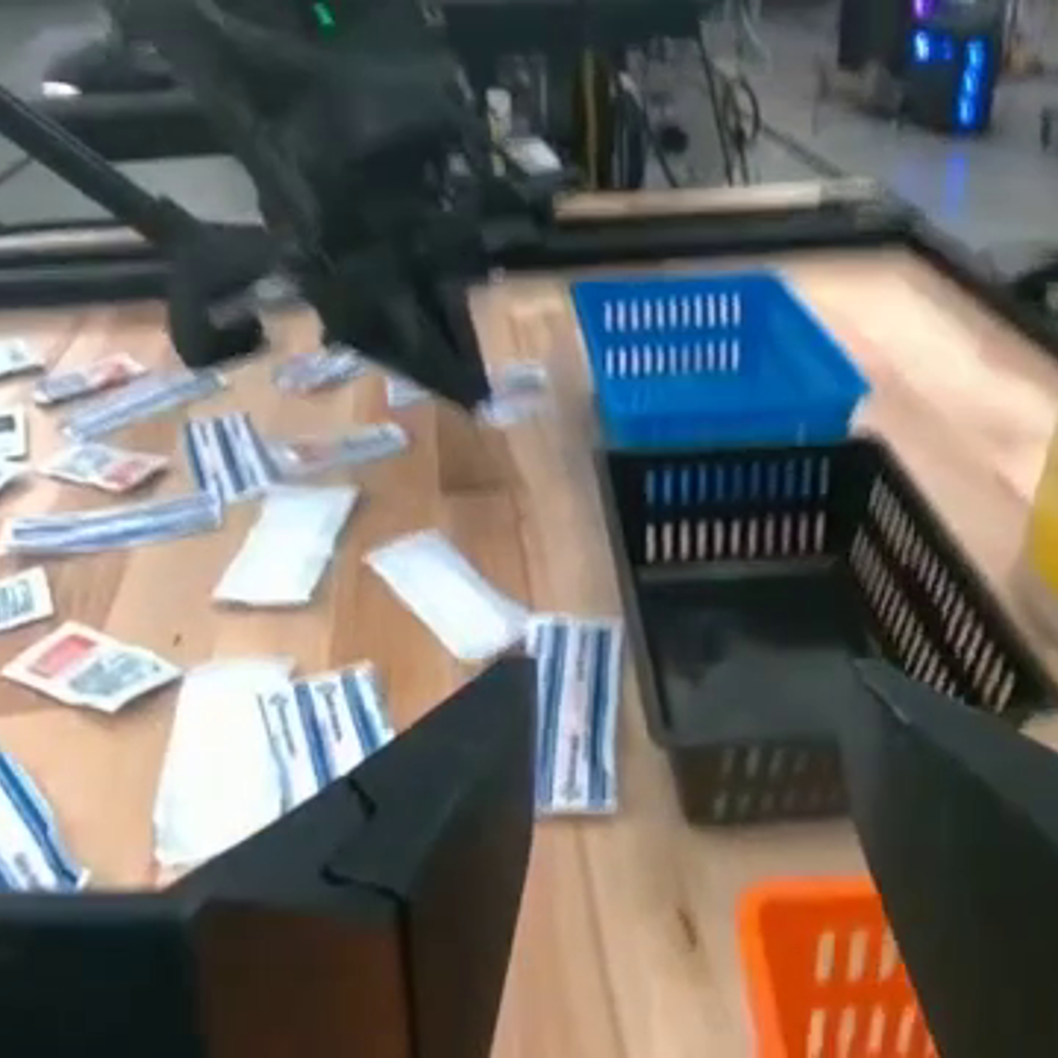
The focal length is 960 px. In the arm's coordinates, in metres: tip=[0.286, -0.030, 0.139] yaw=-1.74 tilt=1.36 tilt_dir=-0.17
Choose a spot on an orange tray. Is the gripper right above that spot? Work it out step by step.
Orange tray: at (824, 974)
Going straight down, the gripper lands: below the image
Offset right in the image: about 0.036 m
Offset up in the image: about 0.038 m
Image right, in the arm's axes = (cos(yaw), sin(yaw)) = (cos(-1.74), sin(-1.74)) = (-0.168, -0.986)
Image up, in the arm's axes = (-sin(yaw), cos(yaw)) = (0.986, -0.168)
Move = offset right * image right + offset up * image up = 0.036 * (-0.168, -0.986) + 0.038 * (0.986, -0.168) = (0.031, -0.042) m
Goal = tip + move = (0.286, -0.030) + (0.031, -0.042) = (0.317, -0.072) m
Length of the move = sqrt(0.031^2 + (-0.042)^2) = 0.052 m
Lined up (within 0.02 m)? 0.052 >= 0.02, so no
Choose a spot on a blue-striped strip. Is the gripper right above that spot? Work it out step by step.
Blue-striped strip: at (22, 792)
Going straight down, the gripper lands: below the image
Offset right in the image: about -0.190 m
Offset up in the image: about 0.121 m
Image right, in the arm's axes = (cos(yaw), sin(yaw)) = (cos(-1.74), sin(-1.74)) = (-0.168, -0.986)
Image up, in the arm's axes = (-sin(yaw), cos(yaw)) = (0.986, -0.168)
Move = offset right * image right + offset up * image up = -0.190 * (-0.168, -0.986) + 0.121 * (0.986, -0.168) = (0.151, 0.167) m
Goal = tip + move = (0.286, -0.030) + (0.151, 0.167) = (0.437, 0.137) m
Length of the move = sqrt(0.151^2 + 0.167^2) = 0.225 m
Lined up (within 0.02 m)? 0.225 >= 0.02, so no
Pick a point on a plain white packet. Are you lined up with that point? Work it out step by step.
Plain white packet: at (471, 615)
Going straight down, the gripper lands: below the image
Offset right in the image: about -0.061 m
Offset up in the image: about 0.206 m
Image right, in the arm's axes = (cos(yaw), sin(yaw)) = (cos(-1.74), sin(-1.74)) = (-0.168, -0.986)
Image up, in the arm's axes = (-sin(yaw), cos(yaw)) = (0.986, -0.168)
Move = offset right * image right + offset up * image up = -0.061 * (-0.168, -0.986) + 0.206 * (0.986, -0.168) = (0.213, 0.026) m
Goal = tip + move = (0.286, -0.030) + (0.213, 0.026) = (0.499, -0.004) m
Length of the move = sqrt(0.213^2 + 0.026^2) = 0.215 m
Lined up (within 0.02 m)? 0.215 >= 0.02, so no
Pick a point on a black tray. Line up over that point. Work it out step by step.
Black tray: at (792, 562)
Going straight down, the gripper lands: below the image
Offset right in the image: about 0.065 m
Offset up in the image: about 0.236 m
Image right, in the arm's axes = (cos(yaw), sin(yaw)) = (cos(-1.74), sin(-1.74)) = (-0.168, -0.986)
Image up, in the arm's axes = (-sin(yaw), cos(yaw)) = (0.986, -0.168)
Move = offset right * image right + offset up * image up = 0.065 * (-0.168, -0.986) + 0.236 * (0.986, -0.168) = (0.222, -0.104) m
Goal = tip + move = (0.286, -0.030) + (0.222, -0.104) = (0.508, -0.134) m
Length of the move = sqrt(0.222^2 + (-0.104)^2) = 0.245 m
Lined up before moving (within 0.02 m)? 0.245 >= 0.02, so no
